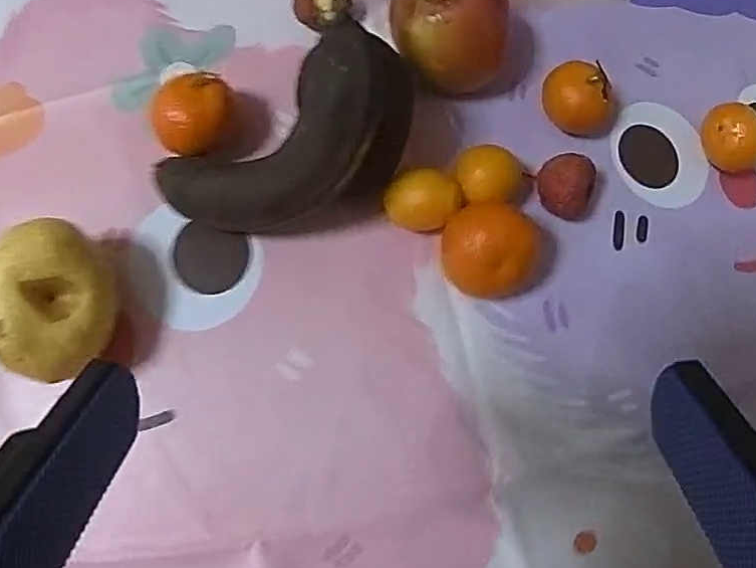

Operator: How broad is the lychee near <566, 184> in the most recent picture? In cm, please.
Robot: 3.1 cm
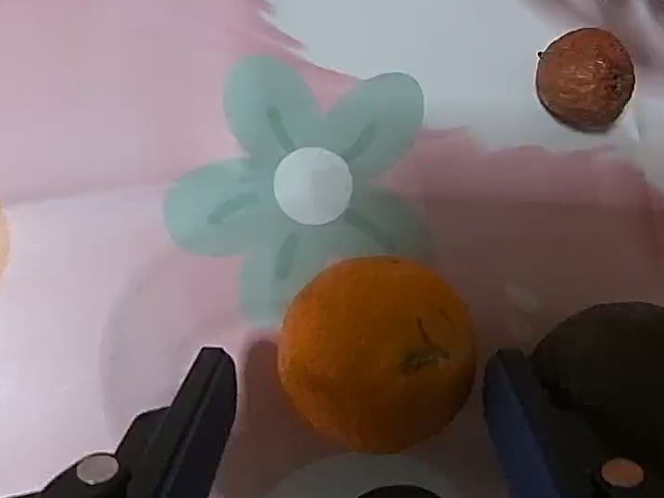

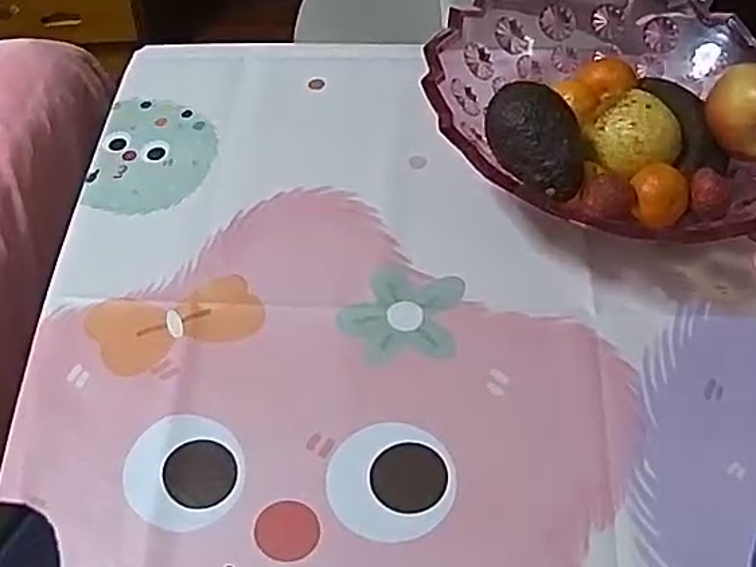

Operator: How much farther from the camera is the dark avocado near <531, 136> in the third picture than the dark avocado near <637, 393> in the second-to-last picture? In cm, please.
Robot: 36.7 cm
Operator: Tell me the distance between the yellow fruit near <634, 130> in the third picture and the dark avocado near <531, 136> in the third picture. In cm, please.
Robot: 7.4 cm
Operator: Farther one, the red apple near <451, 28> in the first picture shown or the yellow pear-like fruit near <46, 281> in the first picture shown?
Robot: The red apple
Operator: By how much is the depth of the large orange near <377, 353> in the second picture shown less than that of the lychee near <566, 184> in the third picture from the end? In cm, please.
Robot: 18.4 cm
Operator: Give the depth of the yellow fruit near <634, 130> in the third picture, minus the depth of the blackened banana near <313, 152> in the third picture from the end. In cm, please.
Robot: 23.8 cm
